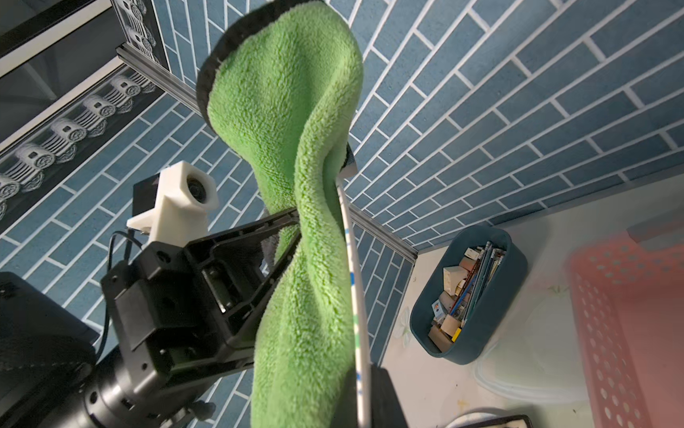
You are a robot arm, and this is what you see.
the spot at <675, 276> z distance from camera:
26.4 centimeters.
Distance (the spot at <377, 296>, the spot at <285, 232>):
67.7 centimeters.
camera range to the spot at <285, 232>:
16.1 centimeters.
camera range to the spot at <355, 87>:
12.9 centimeters.
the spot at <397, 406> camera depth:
7.0 centimeters.
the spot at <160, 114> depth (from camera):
71.4 centimeters.
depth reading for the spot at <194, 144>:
72.5 centimeters.
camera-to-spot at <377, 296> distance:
78.4 centimeters.
